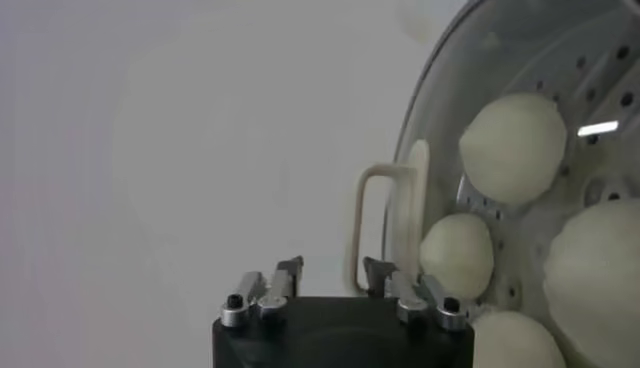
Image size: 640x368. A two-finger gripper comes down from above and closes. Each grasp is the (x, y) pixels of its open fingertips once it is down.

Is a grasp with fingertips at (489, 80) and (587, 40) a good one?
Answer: No

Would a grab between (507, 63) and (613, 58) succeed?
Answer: No

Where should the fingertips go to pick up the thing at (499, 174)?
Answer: [[488, 202], [542, 90]]

